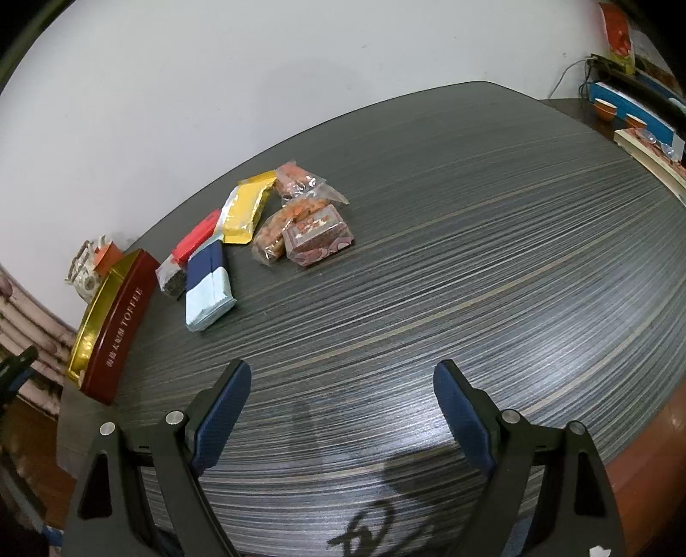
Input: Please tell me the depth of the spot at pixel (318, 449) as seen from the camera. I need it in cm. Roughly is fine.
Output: about 13 cm
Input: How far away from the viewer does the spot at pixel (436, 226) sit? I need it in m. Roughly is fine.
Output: about 0.20 m
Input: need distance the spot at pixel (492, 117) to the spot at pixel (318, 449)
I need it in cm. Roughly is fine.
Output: about 44 cm
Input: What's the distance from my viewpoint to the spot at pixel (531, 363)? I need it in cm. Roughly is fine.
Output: about 12 cm
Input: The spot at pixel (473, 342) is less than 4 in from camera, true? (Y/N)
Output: N
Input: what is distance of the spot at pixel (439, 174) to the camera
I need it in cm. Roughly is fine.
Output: about 23 cm
